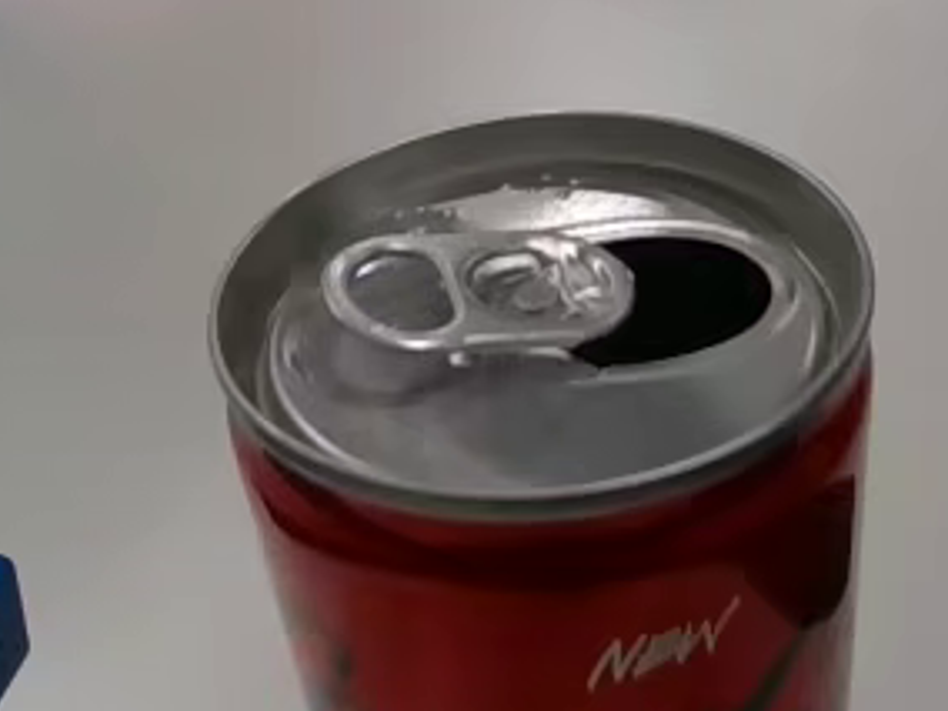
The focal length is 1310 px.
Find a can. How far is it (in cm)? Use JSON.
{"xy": [555, 649], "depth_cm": 9.2}
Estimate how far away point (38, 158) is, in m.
0.350
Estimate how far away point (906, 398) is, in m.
0.239
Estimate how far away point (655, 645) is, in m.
0.094
